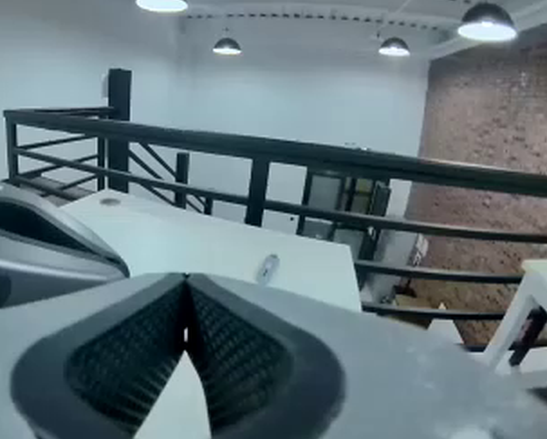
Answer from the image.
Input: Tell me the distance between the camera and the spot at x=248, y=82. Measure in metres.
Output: 6.18 m
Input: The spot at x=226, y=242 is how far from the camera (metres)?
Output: 0.78 m
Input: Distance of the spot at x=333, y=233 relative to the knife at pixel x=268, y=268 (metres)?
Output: 6.92 m
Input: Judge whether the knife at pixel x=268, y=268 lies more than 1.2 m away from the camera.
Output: no
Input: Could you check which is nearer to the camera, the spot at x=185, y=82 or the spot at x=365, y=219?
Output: the spot at x=365, y=219
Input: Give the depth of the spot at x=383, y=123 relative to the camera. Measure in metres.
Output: 6.58 m
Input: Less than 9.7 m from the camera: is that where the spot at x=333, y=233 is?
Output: yes
